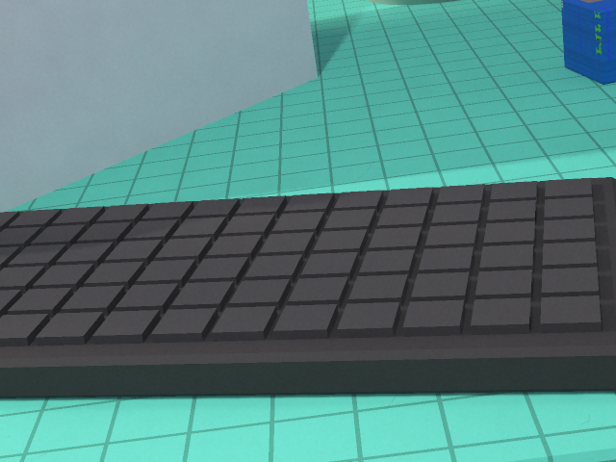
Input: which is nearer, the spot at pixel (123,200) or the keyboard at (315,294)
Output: keyboard at (315,294)
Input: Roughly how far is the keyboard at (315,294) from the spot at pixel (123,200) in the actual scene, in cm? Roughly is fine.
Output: 18
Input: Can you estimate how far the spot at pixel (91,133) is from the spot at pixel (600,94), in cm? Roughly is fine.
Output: 25
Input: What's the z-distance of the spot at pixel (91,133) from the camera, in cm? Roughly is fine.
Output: 54
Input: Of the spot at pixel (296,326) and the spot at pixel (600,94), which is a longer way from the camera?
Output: spot at pixel (600,94)
